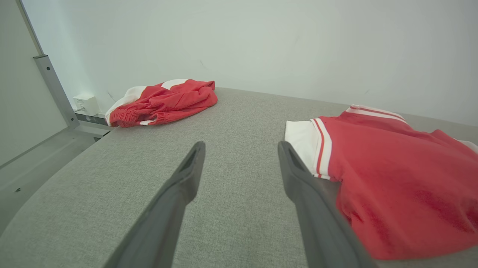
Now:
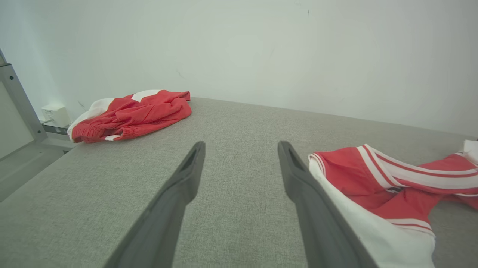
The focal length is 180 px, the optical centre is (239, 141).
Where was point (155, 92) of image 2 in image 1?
[183, 81]
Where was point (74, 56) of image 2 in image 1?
[104, 47]
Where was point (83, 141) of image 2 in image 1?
[119, 126]
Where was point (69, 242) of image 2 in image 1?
[115, 213]
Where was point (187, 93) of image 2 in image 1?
[212, 82]
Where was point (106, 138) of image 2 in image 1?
[141, 122]
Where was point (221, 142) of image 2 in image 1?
[248, 129]
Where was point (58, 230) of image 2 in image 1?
[104, 203]
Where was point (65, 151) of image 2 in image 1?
[95, 137]
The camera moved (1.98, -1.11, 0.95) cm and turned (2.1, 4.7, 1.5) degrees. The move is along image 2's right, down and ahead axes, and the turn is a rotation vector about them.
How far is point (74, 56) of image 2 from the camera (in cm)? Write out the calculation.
Same point in image 1: (104, 47)
Lens distortion: too large to triangulate
Estimated depth ≈ 63.3 cm
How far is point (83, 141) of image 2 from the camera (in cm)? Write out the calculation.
Same point in image 1: (119, 126)
Lens distortion: too large to triangulate
Estimated depth ≈ 29.6 cm
